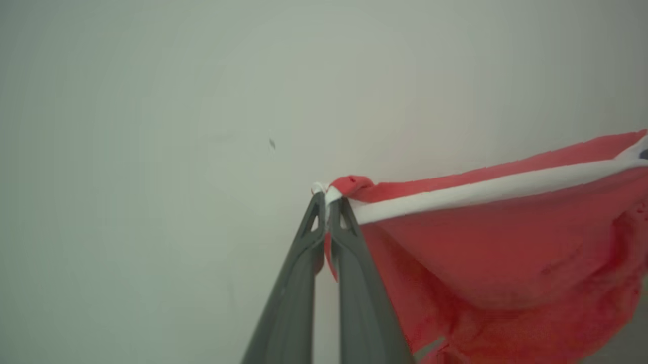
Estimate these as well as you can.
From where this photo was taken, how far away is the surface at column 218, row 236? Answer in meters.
0.226 meters

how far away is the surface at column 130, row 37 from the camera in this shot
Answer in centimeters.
17.0 centimeters

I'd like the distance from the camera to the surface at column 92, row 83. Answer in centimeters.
17.0 centimeters

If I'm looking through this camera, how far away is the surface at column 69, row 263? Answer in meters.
0.187 meters

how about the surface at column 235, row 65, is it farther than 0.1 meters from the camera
yes

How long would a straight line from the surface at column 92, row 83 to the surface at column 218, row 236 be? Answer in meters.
0.151 meters

